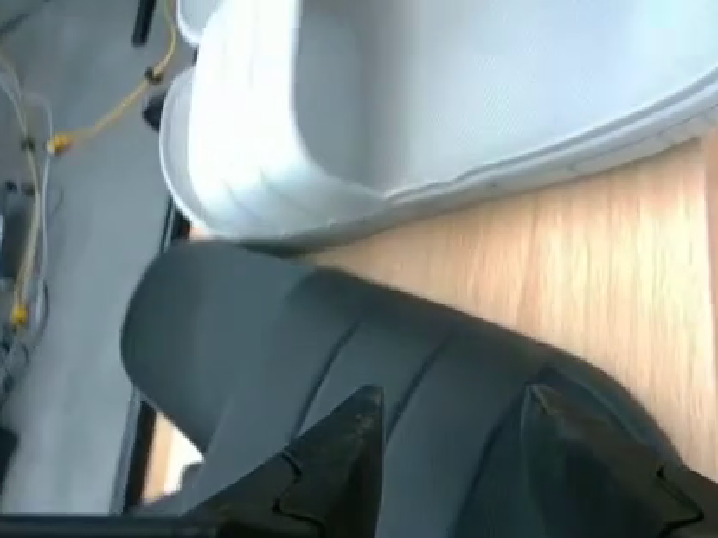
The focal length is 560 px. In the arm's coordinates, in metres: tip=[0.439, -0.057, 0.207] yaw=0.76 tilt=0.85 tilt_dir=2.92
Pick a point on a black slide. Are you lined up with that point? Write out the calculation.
Black slide: pixel (258, 331)
Where the gripper would land if it went straight down: (509, 428)
Error right in the picture ≈ -0.095 m
Error up in the picture ≈ 0.042 m
Picture right, in the arm's axes = (cos(yaw), sin(yaw)) = (cos(0.76), sin(0.76)) = (0.725, 0.689)
Picture up, in the arm's axes = (-sin(yaw), cos(yaw)) = (-0.689, 0.725)
Move = error right · picture right + error up · picture up = -0.095 · (0.725, 0.689) + 0.042 · (-0.689, 0.725) = (-0.098, -0.035) m
New position = tip + move = (0.439, -0.057) + (-0.098, -0.035) = (0.341, -0.092) m
Distance to move = √((-0.098)² + (-0.035)²) = 0.104 m
Lined up (within 0.02 m)? 0.104 ≥ 0.02, so no
